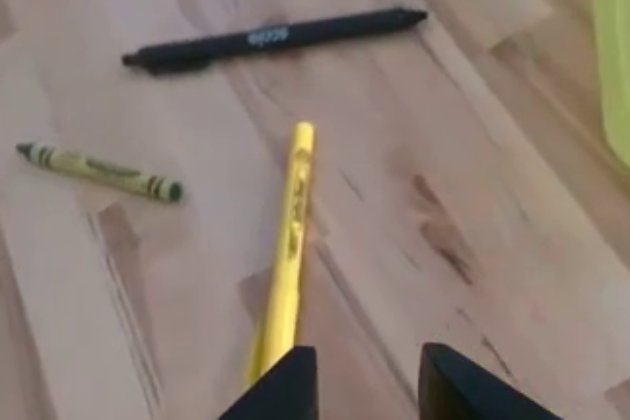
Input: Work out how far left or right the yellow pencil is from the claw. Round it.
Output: 2 centimeters to the left, more or less.
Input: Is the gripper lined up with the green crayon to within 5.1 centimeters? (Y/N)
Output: N
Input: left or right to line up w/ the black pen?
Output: Left for the black pen.
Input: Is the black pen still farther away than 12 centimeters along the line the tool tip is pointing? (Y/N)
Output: Y
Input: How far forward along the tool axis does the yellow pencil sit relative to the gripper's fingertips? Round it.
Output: It's 13 centimeters.
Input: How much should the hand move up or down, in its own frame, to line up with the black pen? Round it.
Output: Moving 5 centimeters up aligns it.
